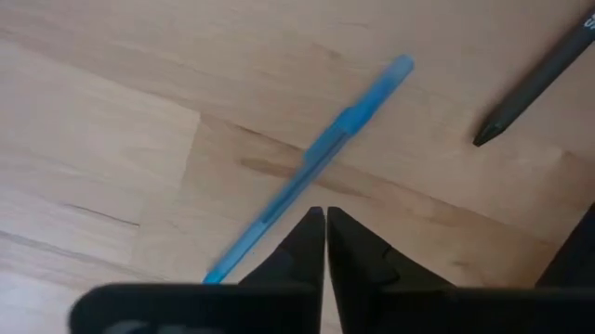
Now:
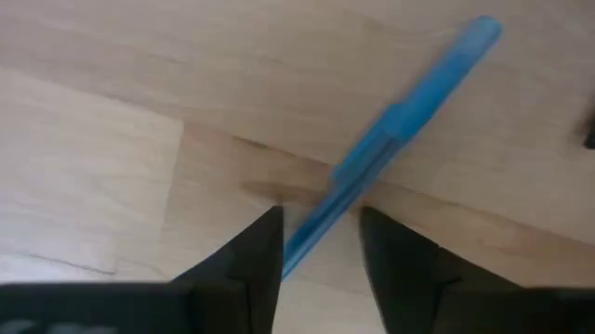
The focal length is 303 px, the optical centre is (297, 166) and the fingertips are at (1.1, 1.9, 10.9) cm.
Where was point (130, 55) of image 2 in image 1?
[165, 64]
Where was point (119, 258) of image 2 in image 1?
[145, 213]
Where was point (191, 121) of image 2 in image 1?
[206, 113]
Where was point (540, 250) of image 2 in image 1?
[453, 220]
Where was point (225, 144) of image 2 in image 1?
[229, 130]
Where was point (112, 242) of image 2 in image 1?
[141, 200]
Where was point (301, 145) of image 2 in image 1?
[282, 133]
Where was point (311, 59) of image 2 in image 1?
[290, 74]
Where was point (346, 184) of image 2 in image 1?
[312, 163]
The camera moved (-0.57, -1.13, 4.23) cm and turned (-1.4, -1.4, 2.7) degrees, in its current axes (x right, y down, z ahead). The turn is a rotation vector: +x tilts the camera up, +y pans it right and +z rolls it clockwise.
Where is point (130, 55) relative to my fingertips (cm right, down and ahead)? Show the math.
In image 1: (165, 64)
Lens distortion: small
Without the rotation = (165, 64) rotated by (1.4, 1.4, -2.7) degrees = (168, 63)
Parallax in x = 168 − 130 = 38 px
Pixels from centre = 168 − 297 = -129 px
Depth = (focal length × move right − pixels from centre × move ahead) / parallax = (303 × (-0.57) − (-129) × 4.23) / 38 = (-172.71 − (-545.67)) / 38 = 372.96 / 38 = 9.8 cm
Right of the camera = (x − centre x) × depth / focal length = (130 − 297) × 9.8 / 303 = -5.4 cm
Down from the camera = (y − centre y) × depth / focal length = (55 − 166) × 9.8 / 303 = -3.6 cm
Offset = (right, down, depth) − fingertips = (-5.4, -3.6, 9.8) − (1.1, 1.9, 10.9) = (-6.5, -5.5, -1.1) cm
Would closing now pinch that exact spot? no
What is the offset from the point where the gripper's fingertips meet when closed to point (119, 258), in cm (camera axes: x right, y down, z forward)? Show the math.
In image 1: (145, 213)
Lens distortion: small
Without the rotation = (145, 213) rotated by (1.4, 1.4, -2.7) degrees = (157, 212)
Parallax in y = 212 − 258 = -46 px
Pixels from centre = 212 − 166 = 46 px
Depth = (focal length × move down − pixels from centre × move ahead) / parallax = (303 × (-1.13) − 46 × 4.23) / (-46) = (-342.39 − 194.58) / (-46) = -536.97 / (-46) = 11.7 cm
Right of the camera = (x − centre x) × depth / focal length = (119 − 297) × 11.7 / 303 = -6.9 cm
Down from the camera = (y − centre y) × depth / focal length = (258 − 166) × 11.7 / 303 = 3.6 cm
Offset = (right, down, depth) − fingertips = (-6.9, 3.6, 11.7) − (1.1, 1.9, 10.9) = (-8.0, 1.7, 0.8) cm
Would closing now pinch that exact spot? no
